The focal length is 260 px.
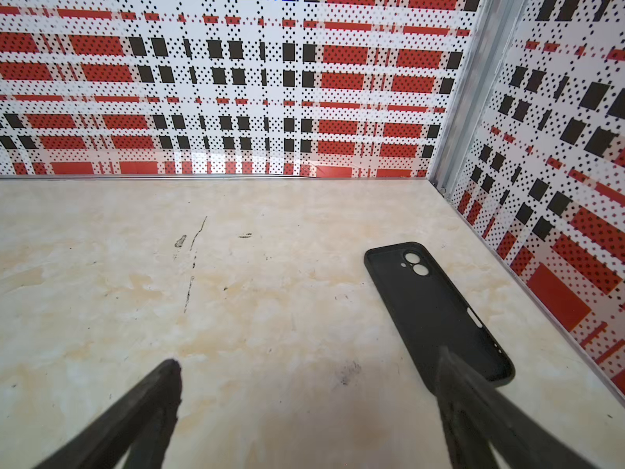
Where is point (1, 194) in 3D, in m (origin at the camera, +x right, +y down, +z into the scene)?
(-0.448, -0.054, 0.368)

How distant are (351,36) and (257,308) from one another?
0.38 m

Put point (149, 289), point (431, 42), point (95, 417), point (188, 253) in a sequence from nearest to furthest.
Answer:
1. point (95, 417)
2. point (149, 289)
3. point (188, 253)
4. point (431, 42)

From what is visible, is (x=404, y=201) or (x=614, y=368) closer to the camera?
(x=614, y=368)

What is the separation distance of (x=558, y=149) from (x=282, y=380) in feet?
1.25

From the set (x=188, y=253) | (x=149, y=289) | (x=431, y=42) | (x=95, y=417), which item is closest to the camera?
(x=95, y=417)

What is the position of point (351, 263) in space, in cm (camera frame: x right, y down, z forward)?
(4.5, 3.0, 29.9)

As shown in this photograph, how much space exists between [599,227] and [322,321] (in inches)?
11.61

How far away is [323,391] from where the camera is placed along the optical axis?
0.644 ft

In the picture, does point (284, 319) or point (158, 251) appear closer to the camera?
point (284, 319)

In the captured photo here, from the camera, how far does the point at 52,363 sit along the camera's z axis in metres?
0.20

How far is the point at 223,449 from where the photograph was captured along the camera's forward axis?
16.8cm

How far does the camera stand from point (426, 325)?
236mm

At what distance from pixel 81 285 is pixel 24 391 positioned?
0.09 meters

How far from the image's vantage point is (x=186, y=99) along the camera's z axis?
419 millimetres

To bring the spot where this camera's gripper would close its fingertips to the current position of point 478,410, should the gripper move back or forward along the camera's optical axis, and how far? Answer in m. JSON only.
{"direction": "back", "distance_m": 0.021}

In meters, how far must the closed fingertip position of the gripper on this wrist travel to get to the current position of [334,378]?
0.12

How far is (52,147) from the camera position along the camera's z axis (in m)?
0.44

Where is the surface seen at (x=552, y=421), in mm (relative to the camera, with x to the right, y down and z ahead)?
(170, 124, 190)

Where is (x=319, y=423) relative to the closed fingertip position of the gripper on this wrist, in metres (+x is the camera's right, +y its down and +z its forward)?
(0.007, 0.072, 0.086)

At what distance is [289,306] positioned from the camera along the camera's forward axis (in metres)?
0.25

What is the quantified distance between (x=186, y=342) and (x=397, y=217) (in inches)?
11.51

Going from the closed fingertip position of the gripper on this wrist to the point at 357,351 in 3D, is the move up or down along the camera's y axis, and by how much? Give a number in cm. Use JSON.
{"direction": "down", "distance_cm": 4.3}

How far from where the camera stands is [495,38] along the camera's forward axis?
372mm

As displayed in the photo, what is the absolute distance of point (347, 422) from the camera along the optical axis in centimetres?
18.3

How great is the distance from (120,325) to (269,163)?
34.2cm

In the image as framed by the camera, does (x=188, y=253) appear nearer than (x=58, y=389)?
No
